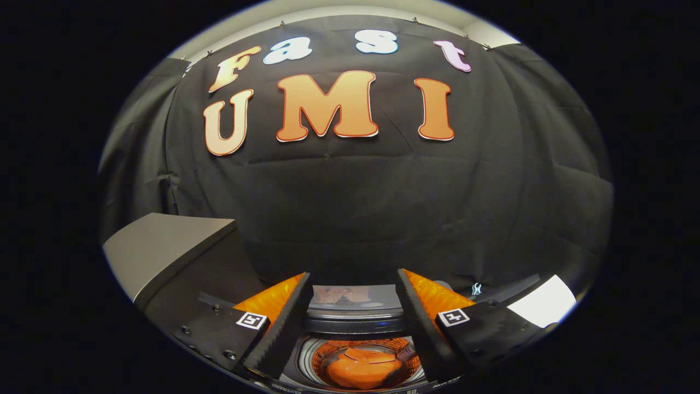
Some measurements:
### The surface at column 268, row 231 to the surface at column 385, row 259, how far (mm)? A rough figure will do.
About 543 mm.

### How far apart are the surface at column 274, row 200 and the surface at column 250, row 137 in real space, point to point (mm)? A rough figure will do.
About 316 mm.

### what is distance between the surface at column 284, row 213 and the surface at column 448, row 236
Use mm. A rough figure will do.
About 750 mm.

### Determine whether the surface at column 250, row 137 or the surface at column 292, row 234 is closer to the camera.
The surface at column 250, row 137.

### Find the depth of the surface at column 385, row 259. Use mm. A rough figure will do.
About 754 mm.

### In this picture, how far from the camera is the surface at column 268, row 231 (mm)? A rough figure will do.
About 704 mm.

